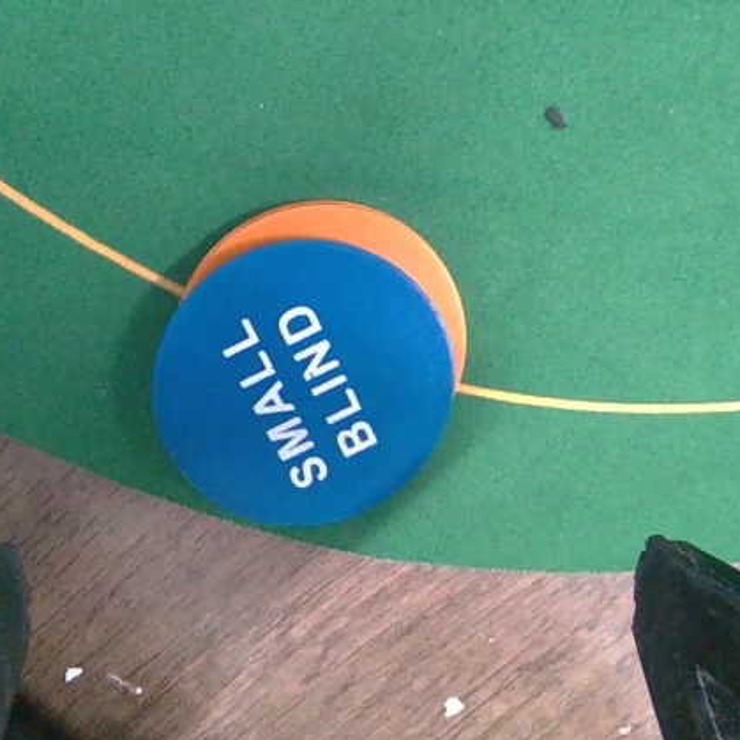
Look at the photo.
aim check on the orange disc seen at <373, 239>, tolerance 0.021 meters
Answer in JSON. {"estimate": false}
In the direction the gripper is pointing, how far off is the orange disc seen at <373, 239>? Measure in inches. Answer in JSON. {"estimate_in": 1.4}
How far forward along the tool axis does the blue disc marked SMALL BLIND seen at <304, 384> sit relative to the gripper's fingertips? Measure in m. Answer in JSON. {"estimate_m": 0.025}
